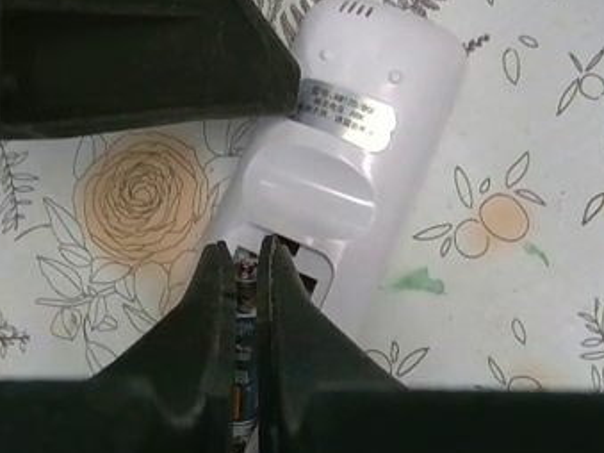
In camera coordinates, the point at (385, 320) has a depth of 18.3 cm.
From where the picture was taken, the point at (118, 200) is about 19.9 cm away.
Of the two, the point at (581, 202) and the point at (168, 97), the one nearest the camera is the point at (168, 97).
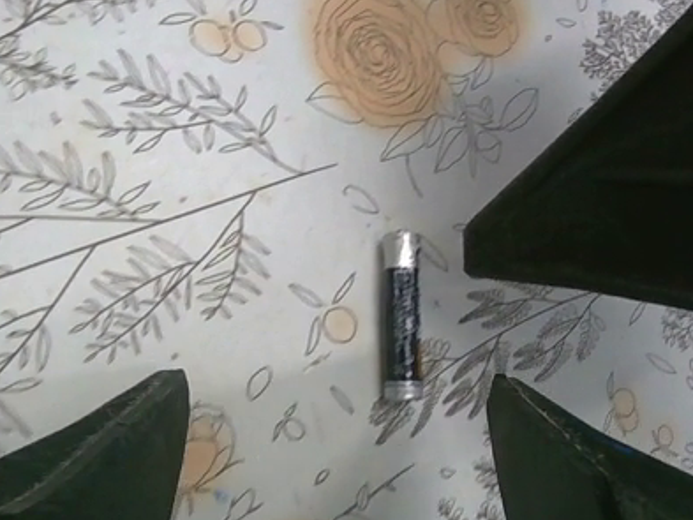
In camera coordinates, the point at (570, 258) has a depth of 14.4 cm.
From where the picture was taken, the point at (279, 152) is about 17.4 cm away.
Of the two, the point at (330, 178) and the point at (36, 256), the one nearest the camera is the point at (36, 256).
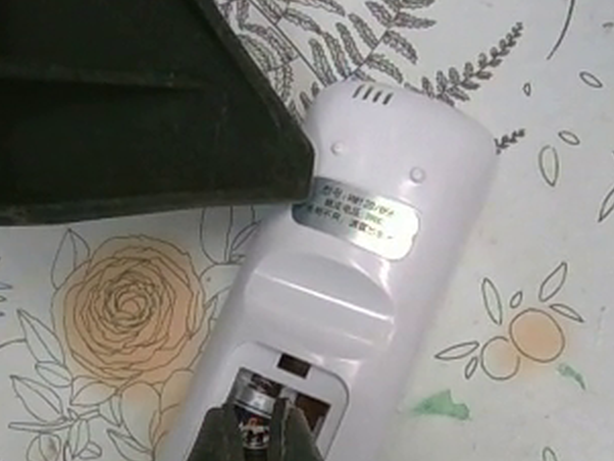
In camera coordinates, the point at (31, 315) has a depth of 20.4 cm.
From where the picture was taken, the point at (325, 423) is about 16.6 cm away.
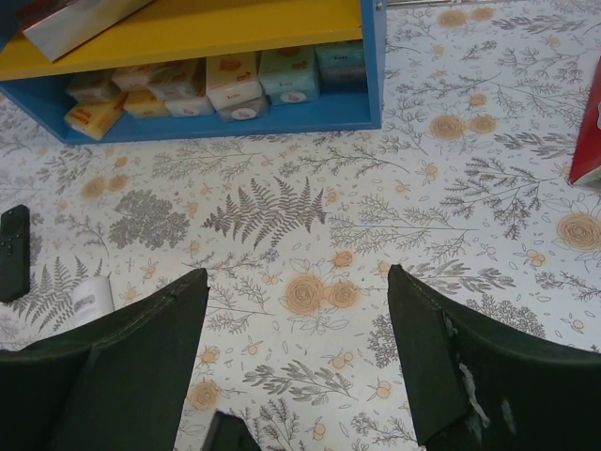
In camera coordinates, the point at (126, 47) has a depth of 42.5 cm.
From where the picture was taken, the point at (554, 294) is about 33.5 cm away.
